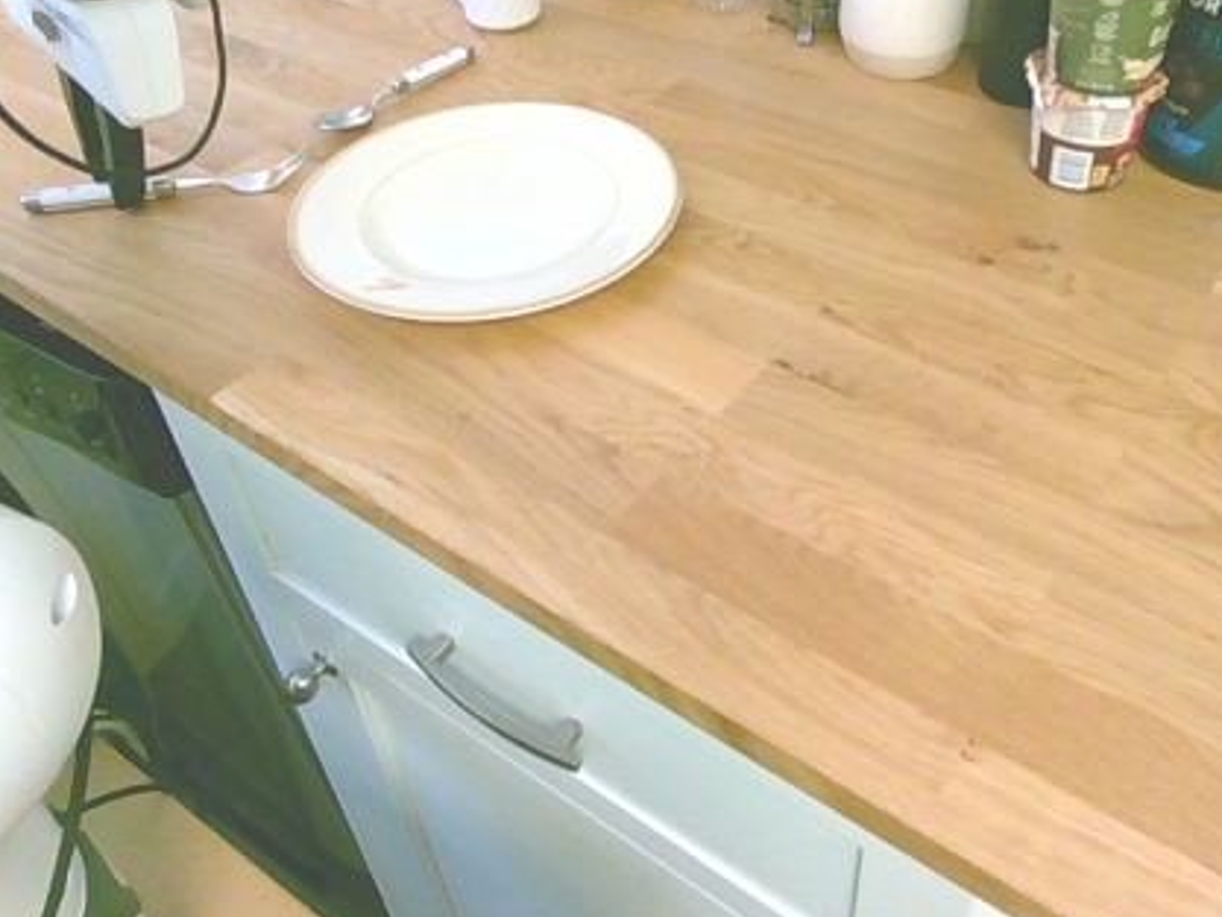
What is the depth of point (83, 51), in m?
0.693
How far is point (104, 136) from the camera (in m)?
0.746
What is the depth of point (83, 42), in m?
0.688
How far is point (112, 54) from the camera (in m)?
0.661
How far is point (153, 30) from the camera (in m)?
0.673
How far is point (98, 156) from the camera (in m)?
0.800
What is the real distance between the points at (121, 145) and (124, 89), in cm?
9.3
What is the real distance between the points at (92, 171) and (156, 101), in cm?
15.5
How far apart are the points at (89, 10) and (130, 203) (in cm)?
17.2
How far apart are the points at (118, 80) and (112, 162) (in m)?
0.107
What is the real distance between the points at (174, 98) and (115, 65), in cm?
3.8
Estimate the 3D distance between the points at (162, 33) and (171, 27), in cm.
0.6
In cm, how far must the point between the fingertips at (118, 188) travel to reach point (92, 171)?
2.2
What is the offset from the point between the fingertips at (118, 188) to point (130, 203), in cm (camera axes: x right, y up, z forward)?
1.8, -1.2, -1.8
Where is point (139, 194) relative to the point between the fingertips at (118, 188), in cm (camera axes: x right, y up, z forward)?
2.3, -0.6, -1.8
